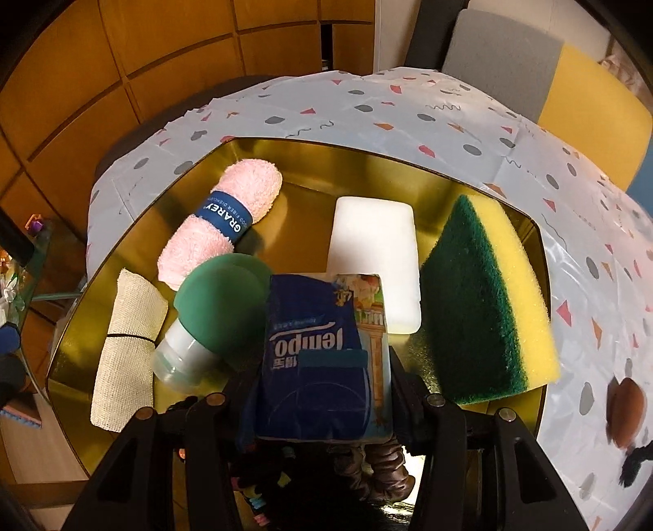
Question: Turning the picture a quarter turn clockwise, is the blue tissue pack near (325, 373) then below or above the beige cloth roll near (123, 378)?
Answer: below

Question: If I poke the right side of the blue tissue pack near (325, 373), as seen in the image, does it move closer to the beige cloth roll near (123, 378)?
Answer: yes

